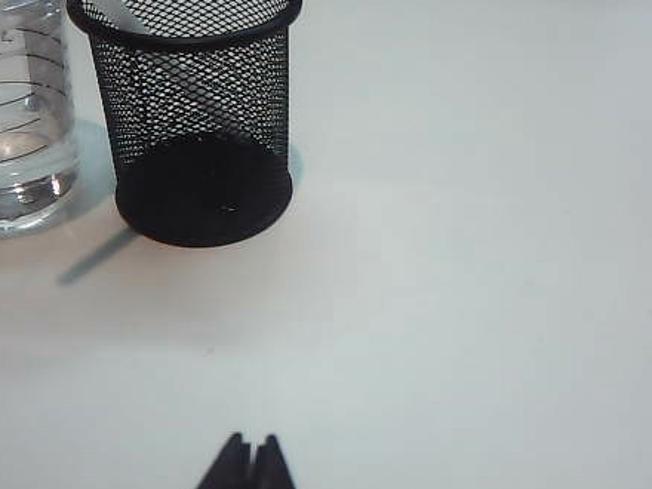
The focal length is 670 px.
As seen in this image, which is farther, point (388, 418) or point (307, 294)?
point (307, 294)

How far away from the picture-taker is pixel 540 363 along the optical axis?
255mm

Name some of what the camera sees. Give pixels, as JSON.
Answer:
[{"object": "mesh holder", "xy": [200, 114]}]

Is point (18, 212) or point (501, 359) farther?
point (18, 212)

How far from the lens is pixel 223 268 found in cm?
28.3

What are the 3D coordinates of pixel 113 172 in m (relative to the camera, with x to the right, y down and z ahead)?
(-0.104, -0.035, 0.328)

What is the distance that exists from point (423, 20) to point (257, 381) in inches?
12.99

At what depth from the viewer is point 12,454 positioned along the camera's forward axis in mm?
218

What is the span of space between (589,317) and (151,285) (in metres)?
0.176

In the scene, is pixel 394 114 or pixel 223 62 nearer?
pixel 223 62

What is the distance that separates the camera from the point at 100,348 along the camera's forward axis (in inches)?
9.82

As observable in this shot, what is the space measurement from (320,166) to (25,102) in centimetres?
14.0

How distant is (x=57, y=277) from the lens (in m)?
0.275

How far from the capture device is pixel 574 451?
22.9 centimetres

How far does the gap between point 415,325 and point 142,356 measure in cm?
10.4

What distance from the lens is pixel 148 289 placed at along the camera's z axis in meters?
0.273

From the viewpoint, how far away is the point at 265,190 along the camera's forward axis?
30.1 centimetres

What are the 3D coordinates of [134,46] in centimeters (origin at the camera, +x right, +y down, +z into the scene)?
(-6.8, -7.0, 23.4)
